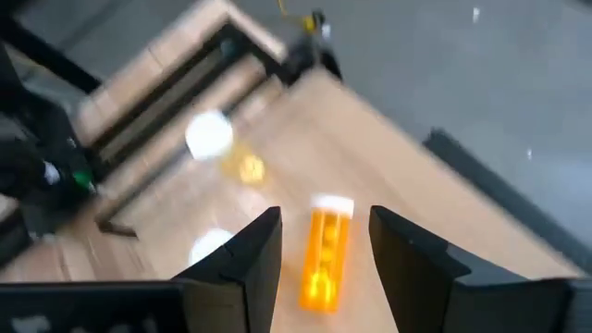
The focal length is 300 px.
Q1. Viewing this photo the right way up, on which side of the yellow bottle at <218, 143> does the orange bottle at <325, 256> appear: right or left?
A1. right

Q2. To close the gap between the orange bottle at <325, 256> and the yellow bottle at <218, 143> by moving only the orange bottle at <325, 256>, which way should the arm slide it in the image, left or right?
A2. left

